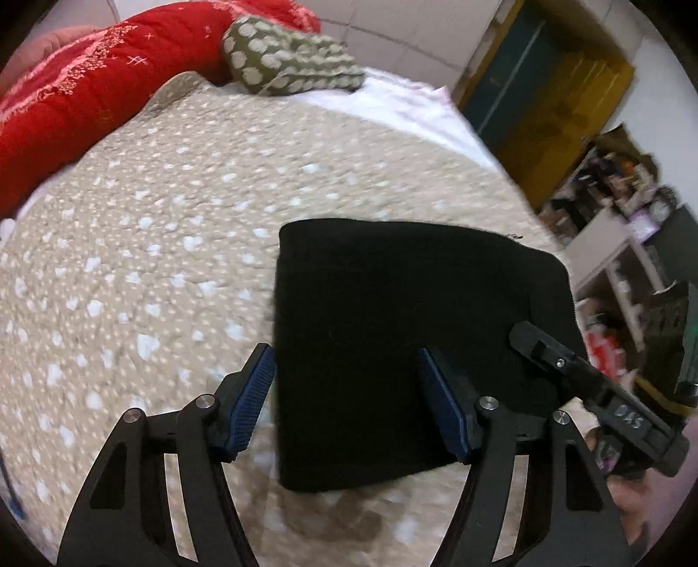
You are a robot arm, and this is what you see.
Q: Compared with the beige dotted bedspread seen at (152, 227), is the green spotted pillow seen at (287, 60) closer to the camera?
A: Nope.
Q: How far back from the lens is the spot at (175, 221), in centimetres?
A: 19.6 cm.
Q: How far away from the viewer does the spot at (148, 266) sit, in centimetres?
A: 16.4 cm.
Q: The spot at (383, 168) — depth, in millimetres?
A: 333 mm.
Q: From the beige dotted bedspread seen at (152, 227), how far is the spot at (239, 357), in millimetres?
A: 143 mm.
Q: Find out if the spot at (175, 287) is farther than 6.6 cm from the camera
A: Yep.
